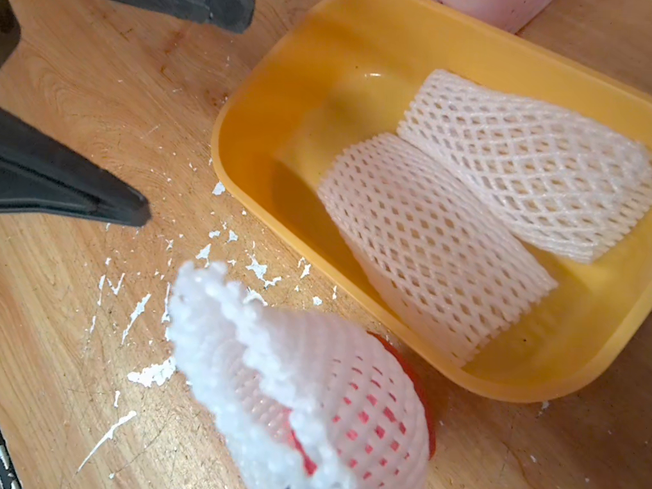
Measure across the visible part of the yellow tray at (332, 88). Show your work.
Physical span ≈ 24.7 cm
Edge pixels: (289, 32), (648, 312)
Span in pixels = sqrt((648 - 289)^2 + (312 - 32)^2) = 455 px
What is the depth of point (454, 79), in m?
0.258
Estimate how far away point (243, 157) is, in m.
0.290
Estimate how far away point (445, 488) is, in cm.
23.1
